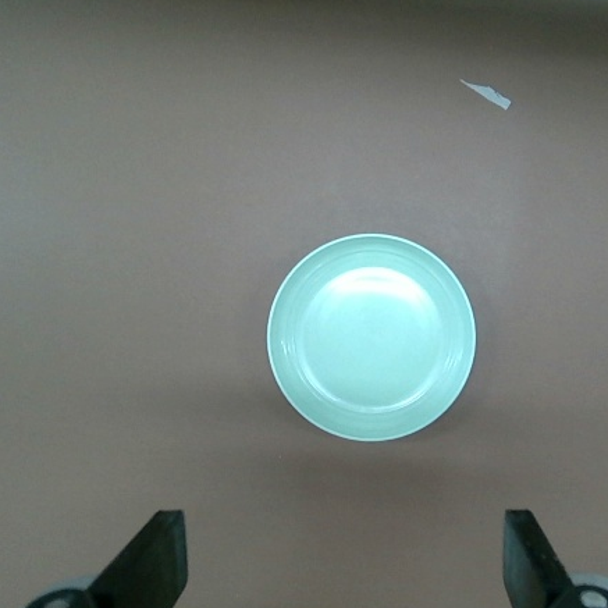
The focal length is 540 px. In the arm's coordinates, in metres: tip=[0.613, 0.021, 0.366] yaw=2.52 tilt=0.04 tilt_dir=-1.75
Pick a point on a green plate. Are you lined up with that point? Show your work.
Green plate: at (370, 324)
Going straight down, the gripper lands at: (376, 360)
Offset right in the picture ≈ -0.004 m
Offset up in the picture ≈ 0.035 m
Picture right, in the arm's axes = (cos(yaw), sin(yaw)) = (cos(2.52), sin(2.52)) = (-0.813, 0.582)
Picture up, in the arm's axes = (-sin(yaw), cos(yaw)) = (-0.582, -0.813)
Move = offset right × picture right + offset up × picture up = -0.004 × (-0.813, 0.582) + 0.035 × (-0.582, -0.813) = (-0.017, -0.031) m
Target = tip + move = (0.613, 0.021) + (-0.017, -0.031) = (0.596, -0.010) m
Length of the move = √((-0.017)² + (-0.031)²) = 0.035 m
Lined up (within 0.02 m)? 0.035 ≥ 0.02, so no
